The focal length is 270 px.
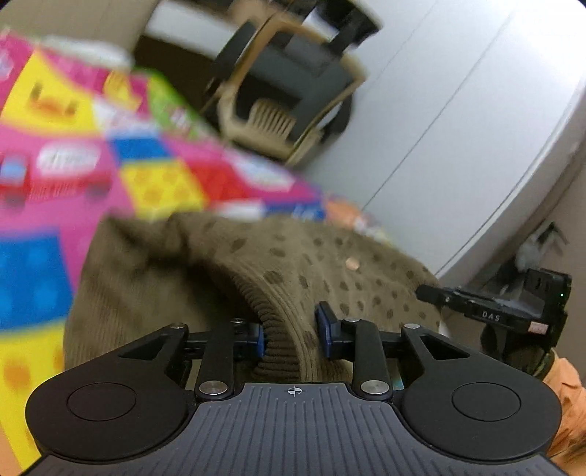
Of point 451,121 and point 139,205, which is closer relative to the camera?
point 139,205

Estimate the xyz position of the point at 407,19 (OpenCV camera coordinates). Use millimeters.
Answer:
(517, -1032, 895)

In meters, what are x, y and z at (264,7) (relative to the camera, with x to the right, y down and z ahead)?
(-0.198, -1.491, 1.280)

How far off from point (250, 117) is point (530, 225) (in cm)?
126.1

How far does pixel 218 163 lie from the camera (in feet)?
1.422

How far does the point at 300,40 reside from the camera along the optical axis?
0.753 meters

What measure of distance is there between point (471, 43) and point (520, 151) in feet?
1.588

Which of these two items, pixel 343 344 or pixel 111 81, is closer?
pixel 343 344

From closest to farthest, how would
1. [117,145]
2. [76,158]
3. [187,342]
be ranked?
[187,342]
[76,158]
[117,145]

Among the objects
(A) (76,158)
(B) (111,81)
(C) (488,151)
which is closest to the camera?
(A) (76,158)

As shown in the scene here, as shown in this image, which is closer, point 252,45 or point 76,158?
point 76,158

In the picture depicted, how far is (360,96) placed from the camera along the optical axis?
3.620ft

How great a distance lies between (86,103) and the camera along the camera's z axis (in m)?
0.352

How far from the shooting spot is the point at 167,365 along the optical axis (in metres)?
0.066

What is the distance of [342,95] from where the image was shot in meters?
1.025

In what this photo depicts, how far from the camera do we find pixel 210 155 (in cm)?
43.8

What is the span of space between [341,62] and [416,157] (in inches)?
17.44

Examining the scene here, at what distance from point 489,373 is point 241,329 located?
84mm

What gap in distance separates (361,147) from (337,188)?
0.205 m

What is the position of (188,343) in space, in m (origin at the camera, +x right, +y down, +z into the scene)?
(-0.038, 0.036, 0.089)

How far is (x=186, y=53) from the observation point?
1029mm

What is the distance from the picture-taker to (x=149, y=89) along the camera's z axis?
0.601 metres

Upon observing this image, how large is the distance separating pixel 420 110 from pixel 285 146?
56.4 centimetres
